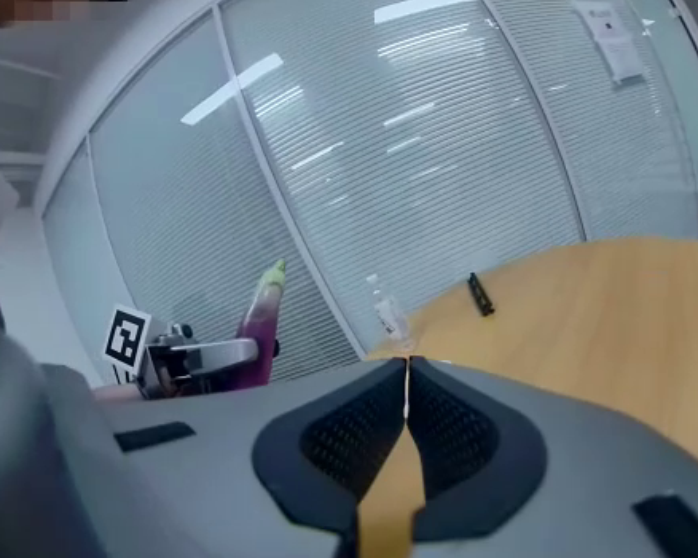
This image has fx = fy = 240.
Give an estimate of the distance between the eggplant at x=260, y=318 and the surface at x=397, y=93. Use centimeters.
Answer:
I'd say 89.0 cm.
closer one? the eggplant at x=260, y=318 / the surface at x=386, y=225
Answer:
The eggplant at x=260, y=318 is closer to the camera.
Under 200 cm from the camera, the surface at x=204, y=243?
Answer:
yes
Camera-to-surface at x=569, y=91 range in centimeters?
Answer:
I'd estimate 53.8 cm.
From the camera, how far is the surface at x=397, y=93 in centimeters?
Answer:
Approximately 72.2 cm.
